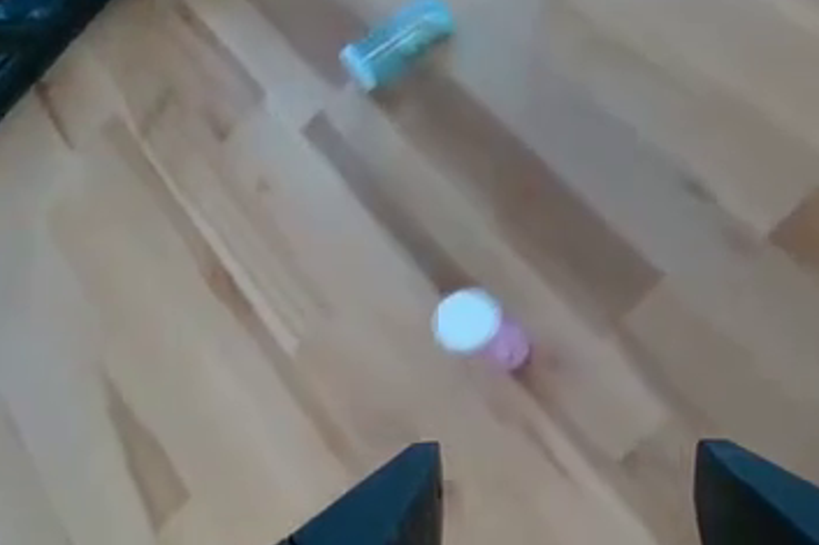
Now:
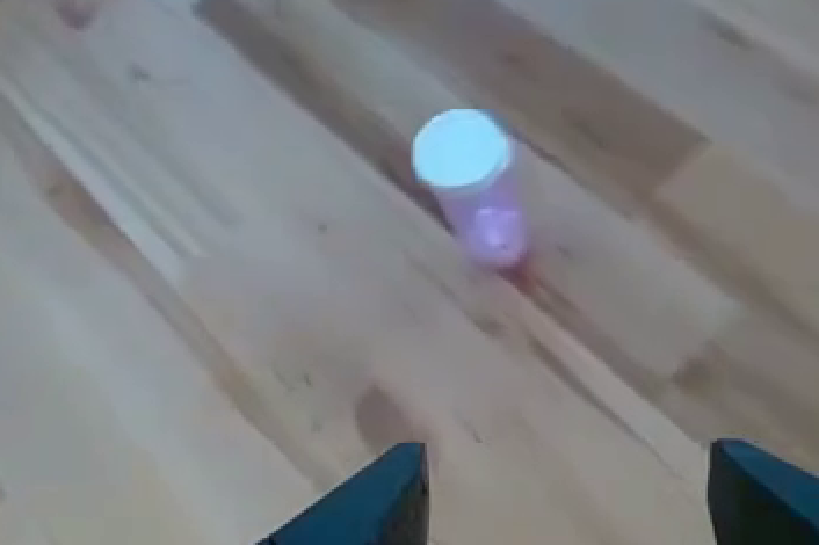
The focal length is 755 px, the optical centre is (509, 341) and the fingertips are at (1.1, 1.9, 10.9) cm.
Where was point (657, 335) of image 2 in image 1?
[612, 429]
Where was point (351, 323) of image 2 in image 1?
[408, 400]
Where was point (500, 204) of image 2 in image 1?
[510, 323]
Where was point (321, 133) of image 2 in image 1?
[391, 246]
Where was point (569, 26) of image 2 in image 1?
[576, 170]
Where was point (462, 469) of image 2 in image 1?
[477, 515]
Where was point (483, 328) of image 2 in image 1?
[495, 414]
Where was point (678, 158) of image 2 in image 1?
[642, 291]
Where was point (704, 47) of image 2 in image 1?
[674, 198]
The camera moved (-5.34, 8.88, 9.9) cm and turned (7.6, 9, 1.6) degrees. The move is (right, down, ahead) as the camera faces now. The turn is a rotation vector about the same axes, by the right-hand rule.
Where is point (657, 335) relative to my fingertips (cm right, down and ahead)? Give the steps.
Match in image 1: (612, 429)
Lens distortion: small
Without the rotation = (612, 429) rotated by (-7.6, -9, -1.6) degrees = (498, 530)
Disparity in y = 530 - 335 = 195 px
Pixels from centre = 530 - 341 = 189 px
Depth = (focal length * move down - pixels from centre * move ahead) / disparity = (755 * 8.88 - 189 * 9.9) / 195 = (6704.4 - 1871.1) / 195 = 4833.3 / 195 = 24.8 cm
Right of the camera = (x - centre x) * depth / focal length = (657 - 509) * 24.8 / 755 = 4.9 cm
Down from the camera = (y - centre y) * depth / focal length = (335 - 341) * 24.8 / 755 = -0.2 cm
From the fingertips = (right, down, depth) - fingertips = (4.9, -0.2, 24.8) - (1.1, 1.9, 10.9) = (3.8, -2.1, 13.9) cm
If I closed now, would that point be between the fingertips? no
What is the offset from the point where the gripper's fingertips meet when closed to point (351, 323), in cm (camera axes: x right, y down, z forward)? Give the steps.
Match in image 1: (408, 400)
Lens distortion: small
Without the rotation = (408, 400) rotated by (-7.6, -9, -1.6) degrees = (283, 511)
Disparity in y = 511 - 323 = 188 px
Pixels from centre = 511 - 341 = 170 px
Depth = (focal length * move down - pixels from centre * move ahead) / disparity = (755 * 8.88 - 170 * 9.9) / 188 = (6704.4 - 1683) / 188 = 5021.4 / 188 = 26.7 cm
Right of the camera = (x - centre x) * depth / focal length = (351 - 509) * 26.7 / 755 = -5.6 cm
Down from the camera = (y - centre y) * depth / focal length = (323 - 341) * 26.7 / 755 = -0.6 cm
From the fingertips = (right, down, depth) - fingertips = (-5.6, -0.6, 26.7) - (1.1, 1.9, 10.9) = (-6.7, -2.5, 15.8) cm
If I closed now, would that point be between the fingertips? no
